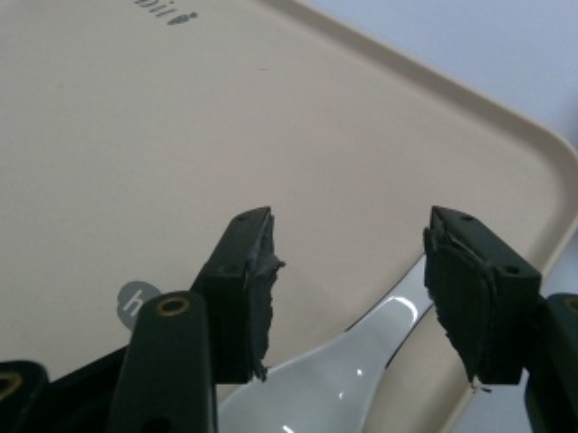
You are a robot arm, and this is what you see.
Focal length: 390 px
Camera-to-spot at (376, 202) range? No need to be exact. about 7 in
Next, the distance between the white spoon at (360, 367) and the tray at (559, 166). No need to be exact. about 5 in
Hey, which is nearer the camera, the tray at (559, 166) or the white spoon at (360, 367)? the white spoon
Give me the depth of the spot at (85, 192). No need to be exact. about 8 in
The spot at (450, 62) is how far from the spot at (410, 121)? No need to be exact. about 2 in
